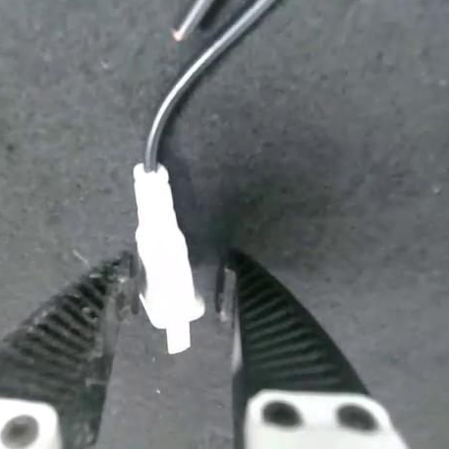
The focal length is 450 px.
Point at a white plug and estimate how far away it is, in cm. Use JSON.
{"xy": [172, 306], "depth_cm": 12.0}
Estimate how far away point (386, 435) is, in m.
0.07
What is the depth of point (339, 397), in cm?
7.9
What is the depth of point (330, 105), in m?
0.10
